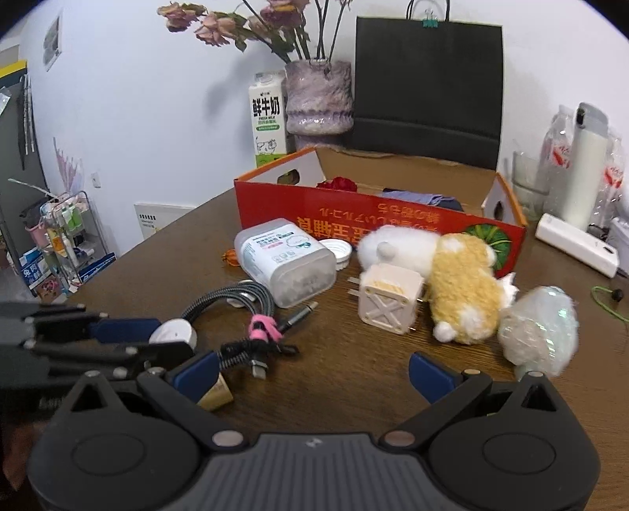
Subtracting the depth of the yellow block near (216, 397) from that of point (217, 322) gives 7.3cm.
Point (487, 157) is at a depth of 37.9cm.
The depth of point (490, 318) is 18.0cm.
Straight-line distance, the yellow block near (216, 397) to point (475, 102): 50.5cm.
Between point (424, 384) and point (475, 102), the nearer to the camera turns out to be point (424, 384).
The range from the camera to point (466, 183) is 41.3cm.
From where the picture was taken, point (269, 63) is about 54.2cm away.
